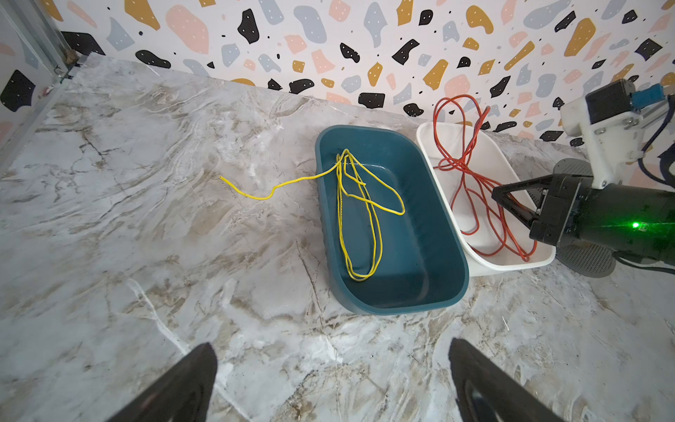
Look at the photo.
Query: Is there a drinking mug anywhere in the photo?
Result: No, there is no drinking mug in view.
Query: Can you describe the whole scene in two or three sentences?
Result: Two open bins sit side by side on a grey marbled surface, a teal one holding a yellow cord and a white one holding a red cord. A dark robotic gripper with a small glowing green light reaches in from the right over the white bin. Behind them is a white backdrop scattered with colourful irregular patches.
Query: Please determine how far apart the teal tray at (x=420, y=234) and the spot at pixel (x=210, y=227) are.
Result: About 28.1 cm
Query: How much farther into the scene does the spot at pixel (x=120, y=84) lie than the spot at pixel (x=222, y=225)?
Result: About 6.4 cm
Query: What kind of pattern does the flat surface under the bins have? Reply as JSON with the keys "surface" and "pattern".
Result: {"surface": "tabletop", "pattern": "marbled"}
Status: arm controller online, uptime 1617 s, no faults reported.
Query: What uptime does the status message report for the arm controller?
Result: The reported uptime is 1617 s.
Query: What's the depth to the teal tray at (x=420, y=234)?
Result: About 34.0 cm
